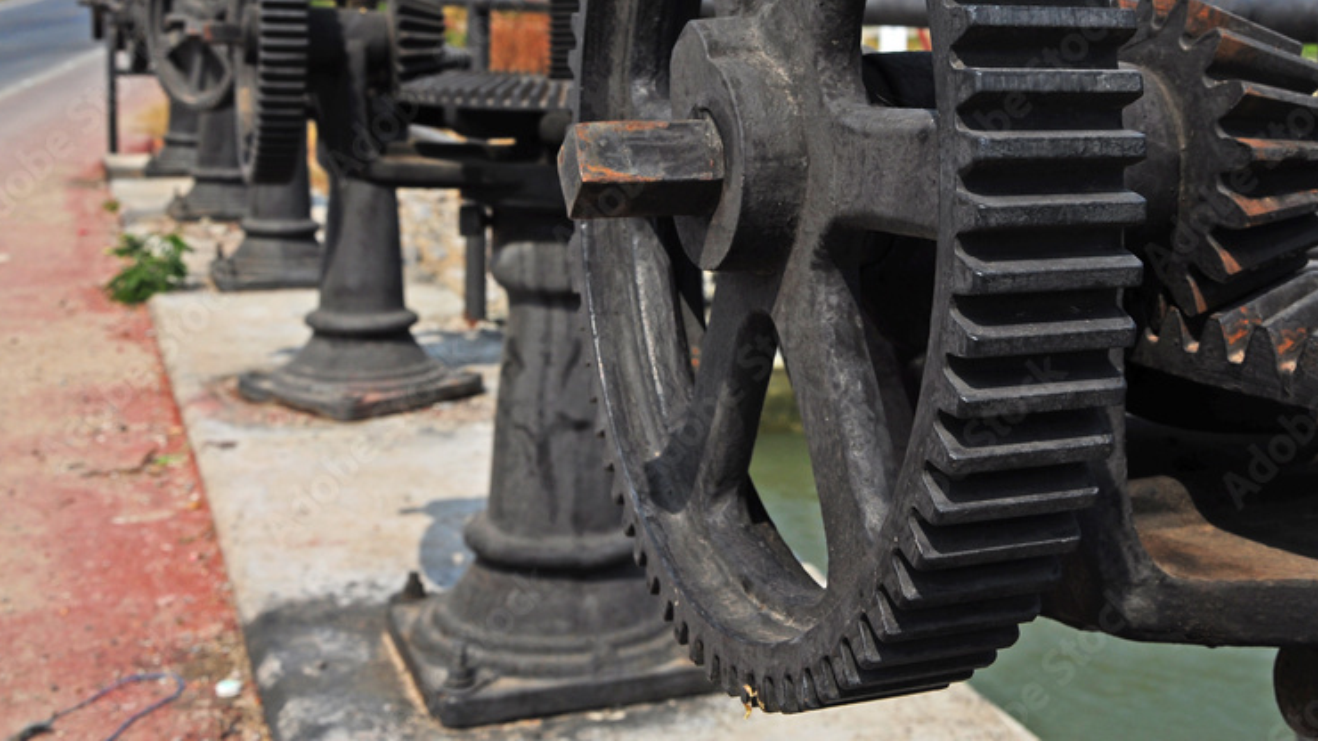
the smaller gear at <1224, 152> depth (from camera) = 163 cm.
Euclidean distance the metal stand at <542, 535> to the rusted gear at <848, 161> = 153 cm.
